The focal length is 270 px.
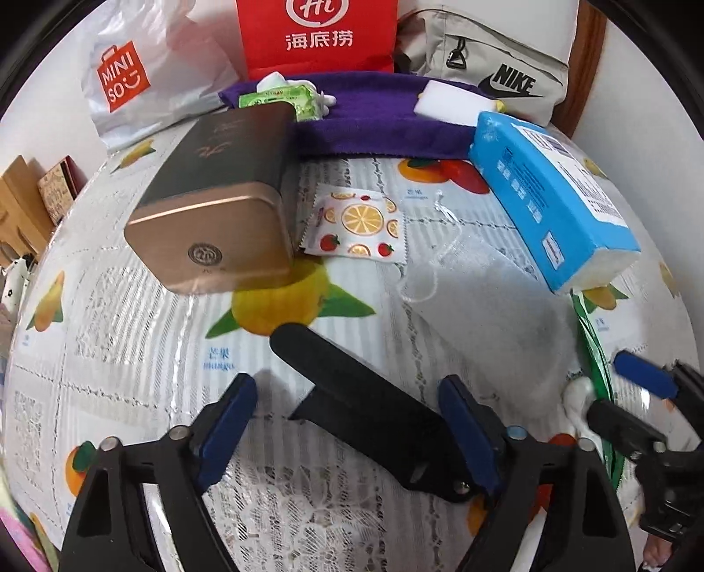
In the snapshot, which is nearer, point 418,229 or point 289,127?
point 289,127

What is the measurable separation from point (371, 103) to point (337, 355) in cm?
32.1

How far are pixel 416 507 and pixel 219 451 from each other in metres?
0.085

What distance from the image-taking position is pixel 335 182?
0.191 metres

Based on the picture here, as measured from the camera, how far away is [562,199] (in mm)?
117

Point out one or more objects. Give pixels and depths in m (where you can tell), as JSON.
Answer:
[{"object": "fruit-print tablecloth", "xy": [132, 317], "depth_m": 0.132}, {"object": "white wall", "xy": [66, 66]}]

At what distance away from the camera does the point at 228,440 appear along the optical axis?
0.078 meters

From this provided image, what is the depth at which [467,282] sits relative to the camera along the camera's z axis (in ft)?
0.483

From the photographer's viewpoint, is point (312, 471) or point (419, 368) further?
point (419, 368)

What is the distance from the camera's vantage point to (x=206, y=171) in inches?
3.96

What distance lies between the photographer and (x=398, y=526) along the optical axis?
87 millimetres

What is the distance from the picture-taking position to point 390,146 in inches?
7.69

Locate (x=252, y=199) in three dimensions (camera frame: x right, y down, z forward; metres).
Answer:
(-0.037, -0.041, 0.094)

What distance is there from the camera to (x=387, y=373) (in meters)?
0.122

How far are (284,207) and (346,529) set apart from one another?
0.469 ft

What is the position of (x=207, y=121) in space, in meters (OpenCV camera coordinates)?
(-0.097, -0.128, 0.136)

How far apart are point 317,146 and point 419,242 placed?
114 mm

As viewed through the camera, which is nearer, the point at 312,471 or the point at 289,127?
the point at 312,471
